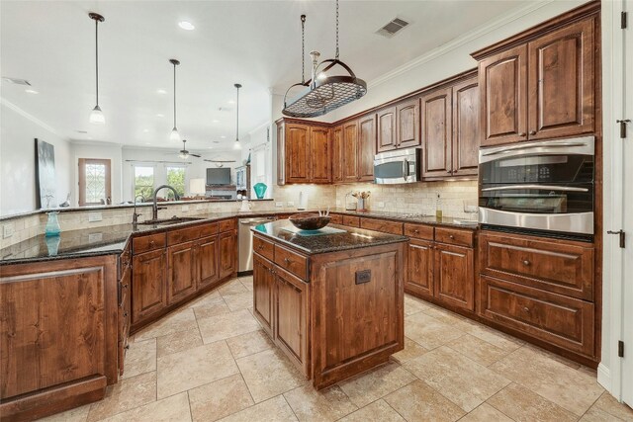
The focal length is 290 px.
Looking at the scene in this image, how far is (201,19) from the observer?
3.04 metres

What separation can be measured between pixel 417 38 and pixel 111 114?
680 centimetres

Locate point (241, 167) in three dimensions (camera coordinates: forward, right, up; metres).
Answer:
(10.06, -2.62, 1.53)

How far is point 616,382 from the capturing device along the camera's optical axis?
1.77 m

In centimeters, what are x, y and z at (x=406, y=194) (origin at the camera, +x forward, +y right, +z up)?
(438, 138, 26)

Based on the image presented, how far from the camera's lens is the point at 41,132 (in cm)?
715

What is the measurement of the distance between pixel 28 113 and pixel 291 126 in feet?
19.8

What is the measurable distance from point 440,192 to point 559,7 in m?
2.10

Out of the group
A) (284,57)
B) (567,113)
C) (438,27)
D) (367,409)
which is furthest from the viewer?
(284,57)

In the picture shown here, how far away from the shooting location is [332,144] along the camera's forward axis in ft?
17.8

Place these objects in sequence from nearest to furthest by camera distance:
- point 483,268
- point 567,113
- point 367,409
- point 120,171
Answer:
point 367,409, point 567,113, point 483,268, point 120,171

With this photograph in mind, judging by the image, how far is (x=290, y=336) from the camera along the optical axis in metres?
2.03

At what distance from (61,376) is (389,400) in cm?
193

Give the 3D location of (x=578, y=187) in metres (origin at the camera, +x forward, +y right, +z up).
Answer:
(2.08, 1.89, 0.17)

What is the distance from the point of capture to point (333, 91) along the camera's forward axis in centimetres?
218

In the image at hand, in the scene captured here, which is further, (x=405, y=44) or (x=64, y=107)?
(x=64, y=107)

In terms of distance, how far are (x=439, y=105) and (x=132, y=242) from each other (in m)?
3.61

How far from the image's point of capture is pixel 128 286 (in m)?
2.41

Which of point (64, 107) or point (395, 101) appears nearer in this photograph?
point (395, 101)

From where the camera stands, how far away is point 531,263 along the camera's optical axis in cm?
234

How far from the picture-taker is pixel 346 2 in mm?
2793

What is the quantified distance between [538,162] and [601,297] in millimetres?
1055

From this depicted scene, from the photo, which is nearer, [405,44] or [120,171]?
[405,44]
